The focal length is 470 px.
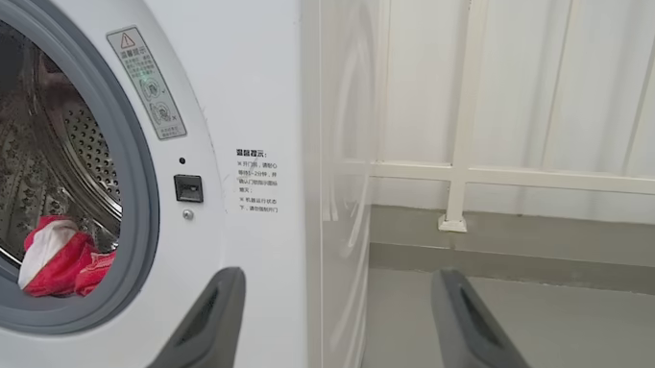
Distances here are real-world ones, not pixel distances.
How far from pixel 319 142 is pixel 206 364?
287mm

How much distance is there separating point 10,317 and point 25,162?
14.60 inches

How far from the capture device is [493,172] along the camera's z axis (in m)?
1.252

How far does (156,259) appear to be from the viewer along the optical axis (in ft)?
1.318

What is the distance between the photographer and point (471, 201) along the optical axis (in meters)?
1.425

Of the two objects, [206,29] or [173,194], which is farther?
[173,194]

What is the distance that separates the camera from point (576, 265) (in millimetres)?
1127

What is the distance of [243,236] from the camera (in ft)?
1.162

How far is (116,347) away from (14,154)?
1.491ft

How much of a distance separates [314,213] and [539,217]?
1189mm

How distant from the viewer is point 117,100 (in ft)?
1.186

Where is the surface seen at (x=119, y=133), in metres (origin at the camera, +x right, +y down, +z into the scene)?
(-0.160, -0.038, 0.367)

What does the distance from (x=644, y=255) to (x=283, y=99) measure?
118.3 cm

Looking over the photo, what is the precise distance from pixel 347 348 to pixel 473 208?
3.010ft

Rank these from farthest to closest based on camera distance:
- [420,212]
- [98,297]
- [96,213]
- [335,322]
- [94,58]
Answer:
[420,212]
[96,213]
[335,322]
[98,297]
[94,58]

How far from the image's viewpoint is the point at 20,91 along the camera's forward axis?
0.757 m

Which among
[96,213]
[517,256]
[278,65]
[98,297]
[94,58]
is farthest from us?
[517,256]

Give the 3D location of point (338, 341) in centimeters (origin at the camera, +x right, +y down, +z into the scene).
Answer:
(1.2, 18.5, 53.5)

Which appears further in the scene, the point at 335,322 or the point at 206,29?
the point at 335,322

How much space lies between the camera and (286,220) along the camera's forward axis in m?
0.343

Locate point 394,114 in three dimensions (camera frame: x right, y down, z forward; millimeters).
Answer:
(183, -189, 1353)

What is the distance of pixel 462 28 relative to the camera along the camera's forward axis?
1.262 m

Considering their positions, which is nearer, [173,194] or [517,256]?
[173,194]
